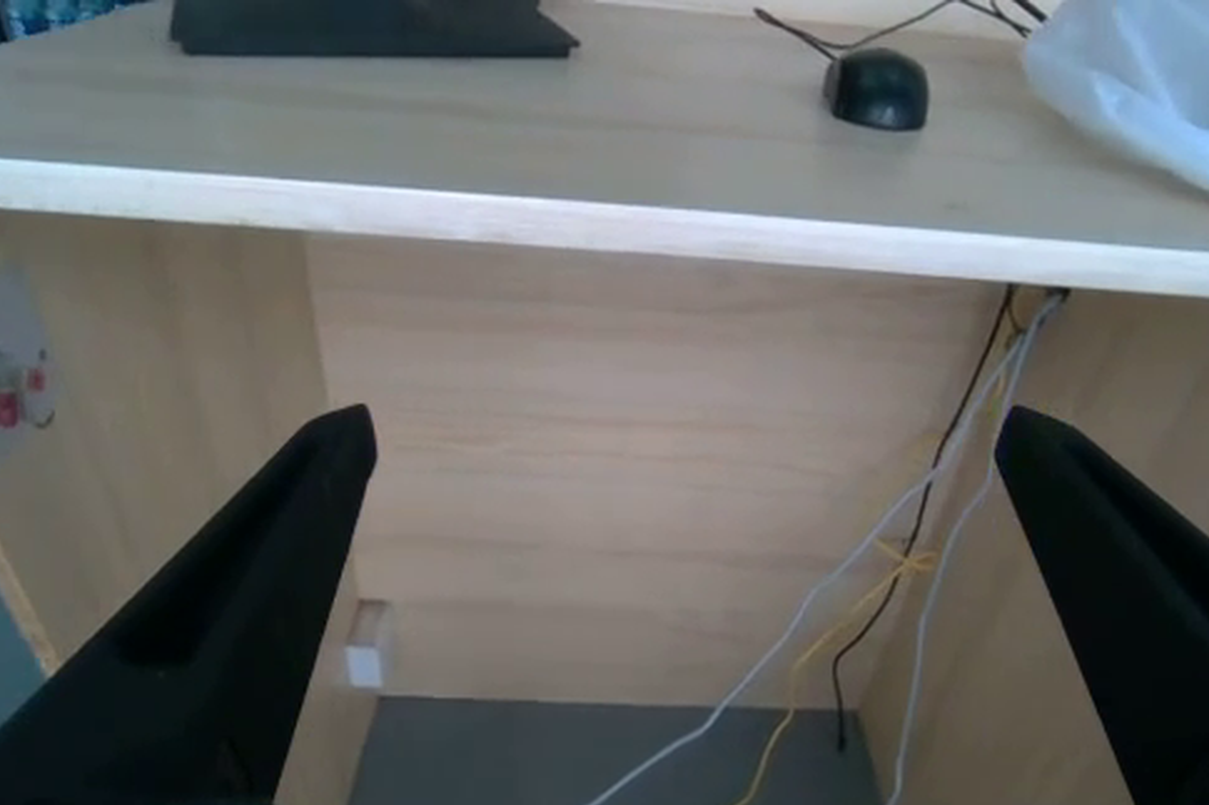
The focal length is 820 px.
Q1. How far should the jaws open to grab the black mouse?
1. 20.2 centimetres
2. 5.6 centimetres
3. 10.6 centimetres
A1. 2.

